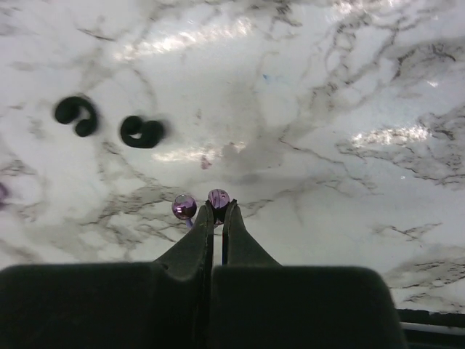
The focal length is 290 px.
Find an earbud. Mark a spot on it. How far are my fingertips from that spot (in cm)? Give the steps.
Where the fingertips would meet: at (222, 213), depth ≈ 14.9 cm
Earbud: at (67, 110), depth ≈ 18.2 cm
Ahead = object depth - fingertip depth = 18.2 - 14.9 = 3.3 cm
Right of the fingertips ≈ -10.2 cm
Down from the fingertips ≈ -6.2 cm
Distance = √(ahead² + right² + down²) = √(3.3² + (-10.2)² + (-6.2)²) = 12.4 cm
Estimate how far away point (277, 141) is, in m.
0.166
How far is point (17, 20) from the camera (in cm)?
17.7
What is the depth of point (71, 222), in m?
0.233
